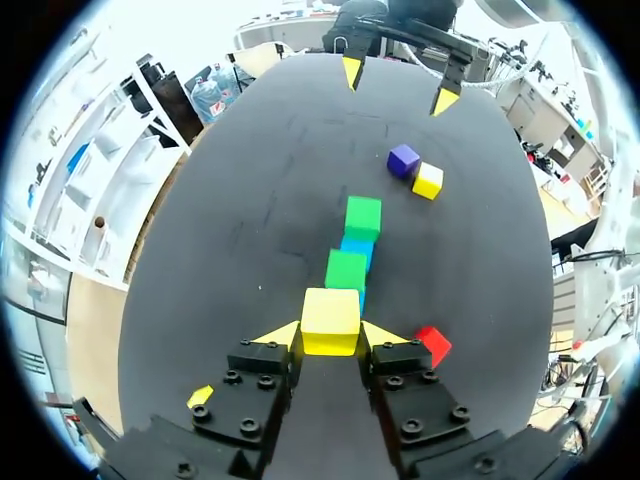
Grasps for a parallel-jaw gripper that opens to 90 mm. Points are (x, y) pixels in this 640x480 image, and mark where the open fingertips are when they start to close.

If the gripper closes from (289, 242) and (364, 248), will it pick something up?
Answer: No

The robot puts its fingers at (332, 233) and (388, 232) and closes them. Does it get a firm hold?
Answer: Yes

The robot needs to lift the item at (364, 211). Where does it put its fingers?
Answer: [[334, 227], [385, 232]]

